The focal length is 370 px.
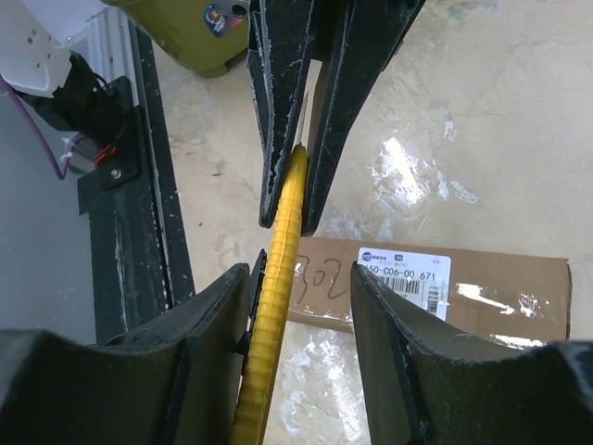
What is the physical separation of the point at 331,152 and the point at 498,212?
11.82 inches

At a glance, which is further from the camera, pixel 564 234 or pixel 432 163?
pixel 432 163

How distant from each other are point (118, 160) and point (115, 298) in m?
0.207

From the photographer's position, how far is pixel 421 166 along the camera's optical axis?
0.396 m

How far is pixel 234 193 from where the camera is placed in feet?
1.537

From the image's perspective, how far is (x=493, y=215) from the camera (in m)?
0.357

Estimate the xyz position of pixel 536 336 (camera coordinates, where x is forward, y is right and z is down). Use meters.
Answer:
(0.258, 0.166, 0.077)

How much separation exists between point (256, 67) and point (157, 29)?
14.45 inches

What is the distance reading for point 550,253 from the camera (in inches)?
13.04

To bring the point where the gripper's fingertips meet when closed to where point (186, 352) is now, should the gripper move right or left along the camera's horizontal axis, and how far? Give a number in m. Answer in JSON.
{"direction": "left", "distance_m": 0.021}

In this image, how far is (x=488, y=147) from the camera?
1.239 feet

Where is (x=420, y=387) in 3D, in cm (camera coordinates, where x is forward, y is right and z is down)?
(6.2, 2.0, 2.7)

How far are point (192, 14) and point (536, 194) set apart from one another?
42.5 centimetres

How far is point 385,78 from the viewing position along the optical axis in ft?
1.450

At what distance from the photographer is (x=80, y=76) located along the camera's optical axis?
18.00 inches

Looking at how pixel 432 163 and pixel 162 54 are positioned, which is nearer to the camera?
pixel 432 163

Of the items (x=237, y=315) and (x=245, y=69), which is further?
(x=245, y=69)

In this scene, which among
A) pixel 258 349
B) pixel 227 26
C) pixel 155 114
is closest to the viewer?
pixel 258 349

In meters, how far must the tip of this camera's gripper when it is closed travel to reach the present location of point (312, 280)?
0.179

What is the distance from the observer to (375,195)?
1.327ft

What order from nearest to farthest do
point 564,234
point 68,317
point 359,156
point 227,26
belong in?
point 564,234, point 359,156, point 227,26, point 68,317

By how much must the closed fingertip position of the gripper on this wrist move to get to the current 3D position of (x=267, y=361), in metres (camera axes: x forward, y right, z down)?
(-0.049, -0.009, 0.019)

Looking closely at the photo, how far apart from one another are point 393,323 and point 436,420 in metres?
0.027

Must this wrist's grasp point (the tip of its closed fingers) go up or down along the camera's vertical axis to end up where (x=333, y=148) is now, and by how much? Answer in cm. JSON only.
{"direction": "up", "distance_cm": 4.4}

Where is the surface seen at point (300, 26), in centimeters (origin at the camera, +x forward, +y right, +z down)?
(10.1, -0.1, -5.6)

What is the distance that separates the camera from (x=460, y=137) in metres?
0.391

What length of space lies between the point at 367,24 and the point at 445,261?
0.231 metres
